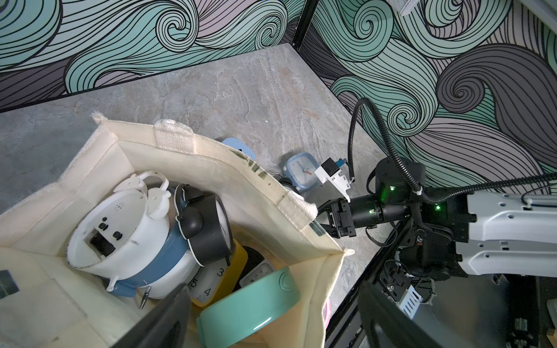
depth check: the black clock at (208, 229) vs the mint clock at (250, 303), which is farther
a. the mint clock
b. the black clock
b
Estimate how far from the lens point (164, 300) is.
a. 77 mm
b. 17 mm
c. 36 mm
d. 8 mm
a
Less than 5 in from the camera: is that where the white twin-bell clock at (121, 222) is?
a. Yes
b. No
b
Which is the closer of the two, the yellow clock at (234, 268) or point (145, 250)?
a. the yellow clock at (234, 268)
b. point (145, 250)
b
